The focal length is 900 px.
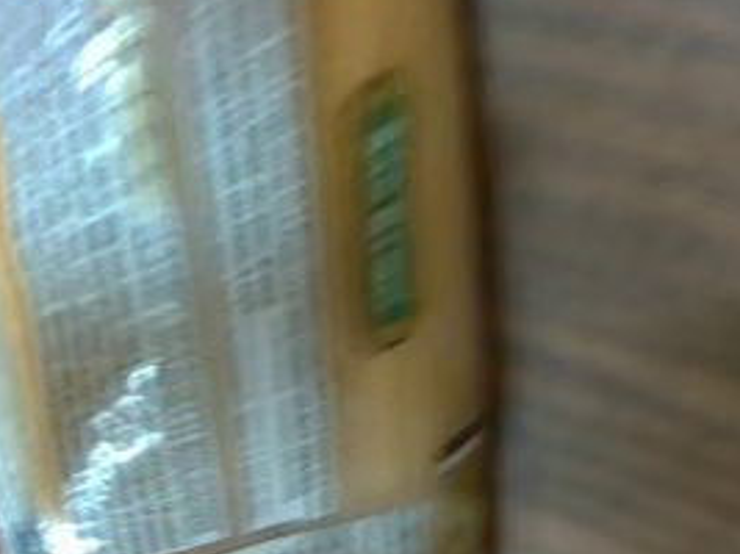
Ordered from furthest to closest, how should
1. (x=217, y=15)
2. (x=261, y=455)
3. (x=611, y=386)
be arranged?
(x=611, y=386) → (x=261, y=455) → (x=217, y=15)

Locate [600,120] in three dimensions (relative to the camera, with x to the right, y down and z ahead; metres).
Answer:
(0.034, -0.023, 0.132)

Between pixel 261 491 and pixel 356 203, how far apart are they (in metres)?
0.04

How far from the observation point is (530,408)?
151mm

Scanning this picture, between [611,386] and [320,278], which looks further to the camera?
[611,386]

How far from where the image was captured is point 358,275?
0.12 m

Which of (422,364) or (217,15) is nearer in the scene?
(217,15)

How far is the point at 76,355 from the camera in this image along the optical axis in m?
0.11

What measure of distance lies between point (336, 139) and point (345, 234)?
1.2cm

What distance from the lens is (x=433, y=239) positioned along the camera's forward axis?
12.3 cm

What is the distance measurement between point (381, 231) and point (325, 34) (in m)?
0.03

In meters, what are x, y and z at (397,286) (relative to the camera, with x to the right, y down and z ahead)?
(0.004, 0.001, 0.120)

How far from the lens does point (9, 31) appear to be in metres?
0.10

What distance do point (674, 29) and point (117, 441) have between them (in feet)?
0.31

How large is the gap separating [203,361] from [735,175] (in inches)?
3.18

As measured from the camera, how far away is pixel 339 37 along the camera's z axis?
10.5cm

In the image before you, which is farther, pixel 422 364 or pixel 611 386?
pixel 611 386

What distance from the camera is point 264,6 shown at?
0.10 m

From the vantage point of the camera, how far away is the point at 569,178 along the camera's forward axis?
0.446ft

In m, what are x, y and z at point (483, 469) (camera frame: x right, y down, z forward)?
(0.019, 0.032, 0.149)

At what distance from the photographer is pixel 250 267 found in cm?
11.1

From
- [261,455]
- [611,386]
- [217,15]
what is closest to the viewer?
[217,15]

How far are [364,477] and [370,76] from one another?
0.06m
